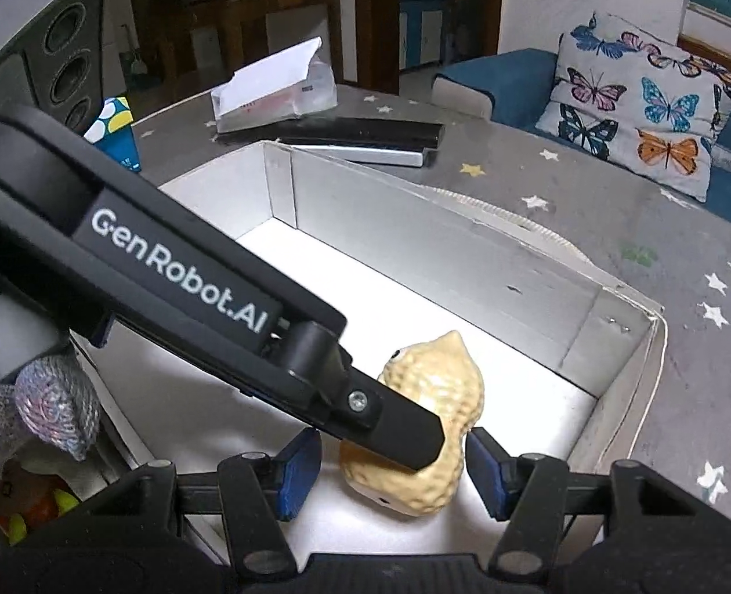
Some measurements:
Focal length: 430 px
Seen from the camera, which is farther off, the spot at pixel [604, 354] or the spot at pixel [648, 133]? the spot at pixel [648, 133]
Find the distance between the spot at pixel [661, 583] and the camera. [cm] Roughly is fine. about 4 cm
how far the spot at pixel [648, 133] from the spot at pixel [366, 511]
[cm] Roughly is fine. about 143 cm
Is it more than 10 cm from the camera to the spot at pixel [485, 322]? yep
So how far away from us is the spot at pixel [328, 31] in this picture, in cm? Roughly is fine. about 226 cm
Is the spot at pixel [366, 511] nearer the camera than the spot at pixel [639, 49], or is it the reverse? the spot at pixel [366, 511]
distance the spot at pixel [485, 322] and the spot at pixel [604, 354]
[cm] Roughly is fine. about 7 cm
